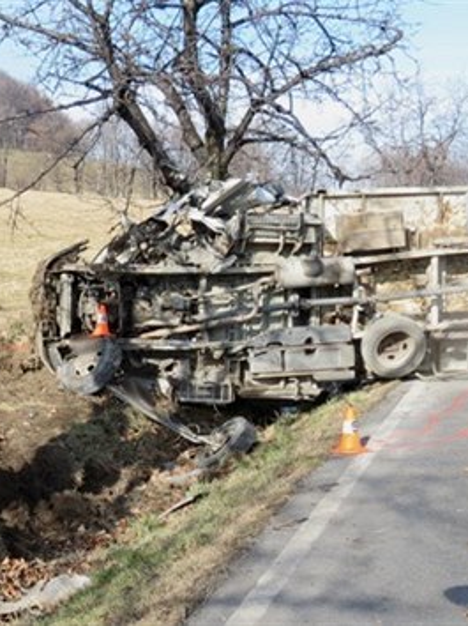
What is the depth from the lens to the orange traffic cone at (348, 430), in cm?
736.3
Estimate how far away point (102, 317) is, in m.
9.586
